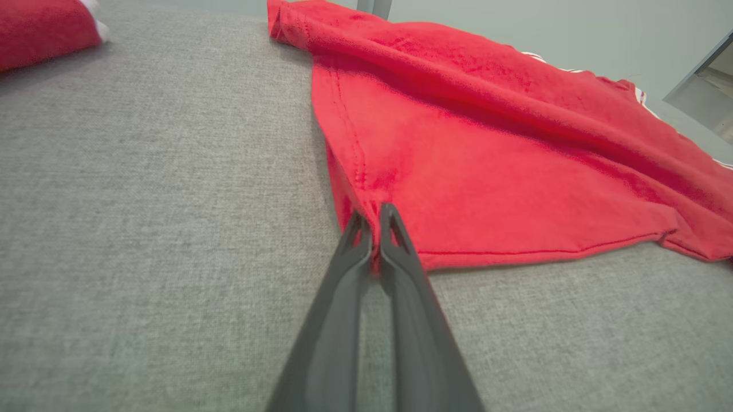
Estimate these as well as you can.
the spot at column 326, row 113 compared to the spot at column 370, row 54, nearer: the spot at column 326, row 113
distance the spot at column 370, row 54 to the spot at column 606, row 269: 18.0 cm
the spot at column 438, row 260 depth from viewpoint: 11.1 cm
the spot at column 398, row 121 observed depth: 16.5 cm
